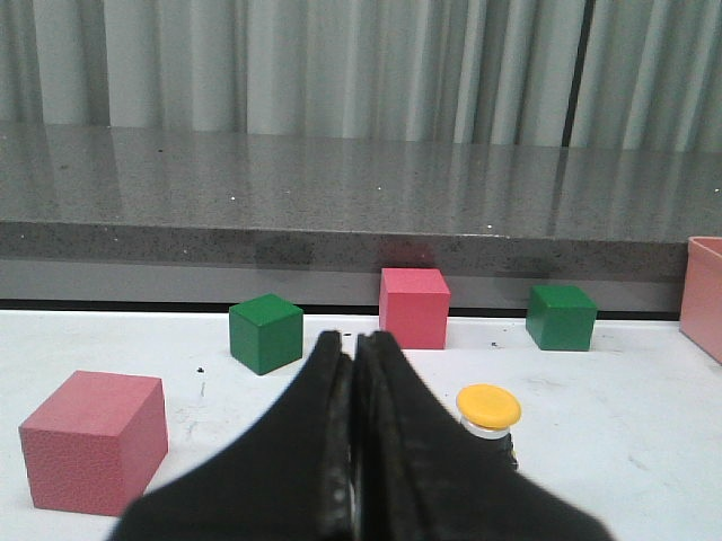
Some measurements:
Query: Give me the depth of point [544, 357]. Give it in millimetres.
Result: 528 mm.
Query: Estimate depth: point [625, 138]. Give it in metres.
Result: 1.196 m.
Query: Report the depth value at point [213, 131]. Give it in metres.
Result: 1.133 m.
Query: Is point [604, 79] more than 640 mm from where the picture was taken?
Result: Yes.
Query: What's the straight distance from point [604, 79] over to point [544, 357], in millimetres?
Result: 850 mm.
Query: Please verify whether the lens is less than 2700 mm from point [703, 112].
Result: Yes.
